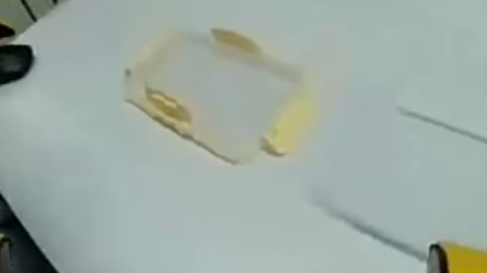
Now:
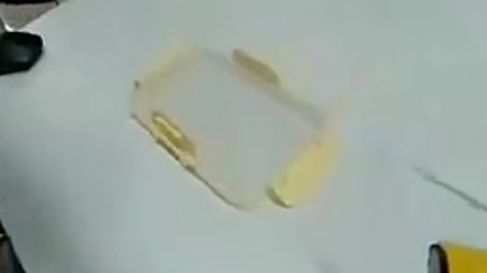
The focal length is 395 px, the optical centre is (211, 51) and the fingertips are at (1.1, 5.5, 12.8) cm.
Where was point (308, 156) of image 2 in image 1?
[293, 109]
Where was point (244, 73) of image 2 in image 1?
[225, 48]
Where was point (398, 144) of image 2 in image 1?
[374, 89]
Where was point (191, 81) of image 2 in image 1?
[178, 62]
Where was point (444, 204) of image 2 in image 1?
[425, 134]
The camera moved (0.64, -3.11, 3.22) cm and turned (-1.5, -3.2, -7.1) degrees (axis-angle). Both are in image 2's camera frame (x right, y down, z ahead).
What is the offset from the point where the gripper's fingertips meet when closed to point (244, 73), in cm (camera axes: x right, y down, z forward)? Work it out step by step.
Match in image 1: (225, 48)
Lens distortion: small
Without the rotation = (225, 48) rotated by (1.5, 3.2, 7.1) degrees = (248, 41)
Disparity in y = 41 - 73 = -32 px
Pixels from centre = 41 - 51 = -10 px
Depth = (focal length · move down - pixels from centre · move ahead) / disparity = (395 · (-3.11) - (-10) · 3.22) / (-32) = (-1228.45 - (-32.2)) / (-32) = -1196.25 / (-32) = 37.4 cm
Right of the camera = (x - centre x) · depth / focal length = (244 - 211) · 37.4 / 395 = 3.1 cm
Down from the camera = (y - centre y) · depth / focal length = (73 - 51) · 37.4 / 395 = 2.1 cm
From the fingertips = (right, down, depth) - fingertips = (3.1, 2.1, 37.4) - (1.1, 5.5, 12.8) = (2.0, -3.4, 24.6) cm
Would the fingertips close on that exact spot? no
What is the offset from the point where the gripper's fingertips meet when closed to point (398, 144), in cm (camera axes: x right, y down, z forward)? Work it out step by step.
Match in image 1: (374, 89)
Lens distortion: too large to triangulate
Depth ≈ 28.0 cm
Right of the camera ≈ 14.7 cm
Down from the camera ≈ 7.4 cm
From the fingertips = (right, down, depth) - fingertips = (14.7, 7.4, 28.0) - (1.1, 5.5, 12.8) = (13.6, 1.9, 15.2) cm
Would the fingertips close on that exact spot? no
